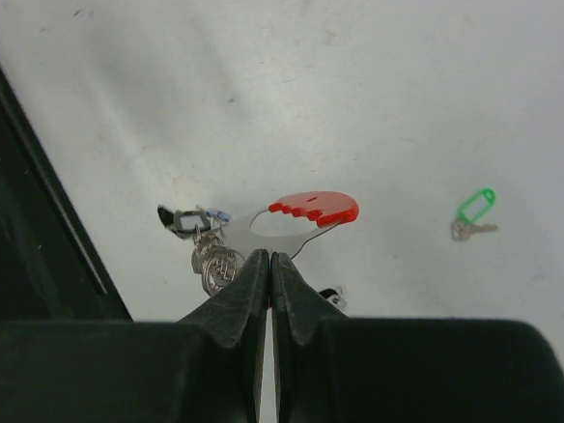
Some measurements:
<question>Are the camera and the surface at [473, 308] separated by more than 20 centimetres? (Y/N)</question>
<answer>Y</answer>
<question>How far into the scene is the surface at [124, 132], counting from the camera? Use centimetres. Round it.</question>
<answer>From the lens, the surface at [124, 132] is about 43 centimetres away.</answer>
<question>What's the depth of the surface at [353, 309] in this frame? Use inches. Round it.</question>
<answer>The camera sees the surface at [353, 309] at a depth of 17 inches.</answer>
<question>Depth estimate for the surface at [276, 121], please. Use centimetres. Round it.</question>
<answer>Relative to the camera, the surface at [276, 121] sits at a depth of 43 centimetres.</answer>
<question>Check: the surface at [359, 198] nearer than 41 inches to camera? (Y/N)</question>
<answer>Y</answer>
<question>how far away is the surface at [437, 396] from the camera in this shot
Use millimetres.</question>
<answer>The estimated depth of the surface at [437, 396] from the camera is 30 millimetres.</answer>
